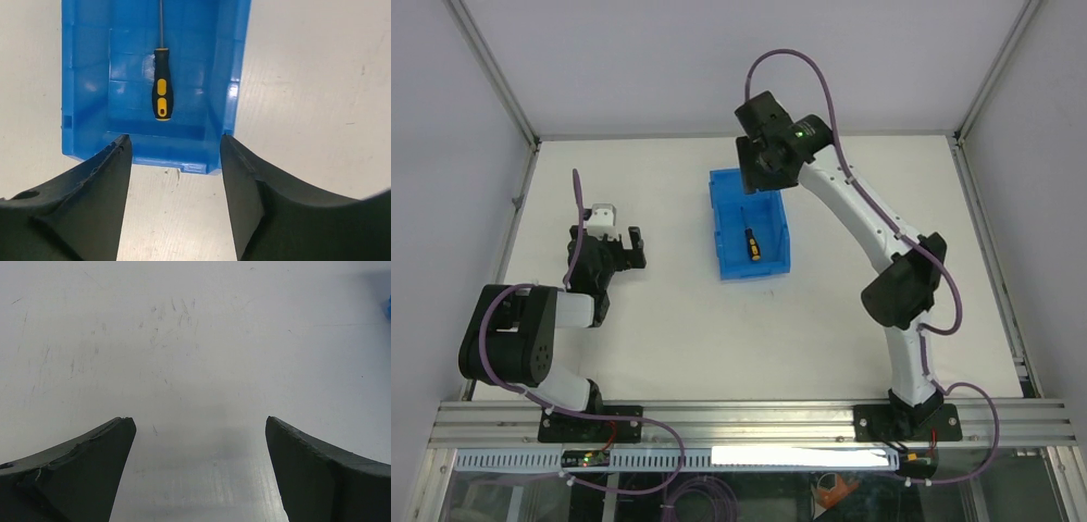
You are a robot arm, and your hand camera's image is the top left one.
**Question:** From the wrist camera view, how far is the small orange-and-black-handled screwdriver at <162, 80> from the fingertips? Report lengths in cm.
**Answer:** 18.6 centimeters.

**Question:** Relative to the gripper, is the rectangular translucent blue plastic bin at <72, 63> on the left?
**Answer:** Yes.

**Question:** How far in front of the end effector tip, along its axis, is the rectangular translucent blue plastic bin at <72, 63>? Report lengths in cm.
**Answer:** 9.8 centimeters.

